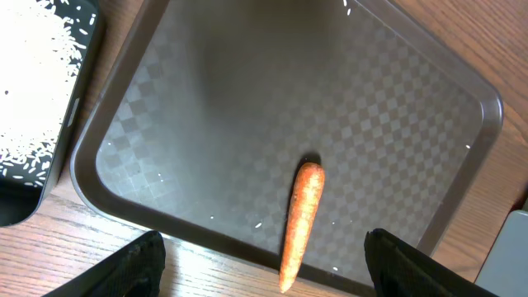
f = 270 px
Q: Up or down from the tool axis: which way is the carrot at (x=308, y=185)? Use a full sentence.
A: In the gripper's frame, pointing straight at the carrot at (x=308, y=185) requires the gripper to move down.
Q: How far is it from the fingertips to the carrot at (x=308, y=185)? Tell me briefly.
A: Straight-line range from the fingertips to the carrot at (x=308, y=185): 0.175m.
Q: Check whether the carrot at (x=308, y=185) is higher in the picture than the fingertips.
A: Yes.
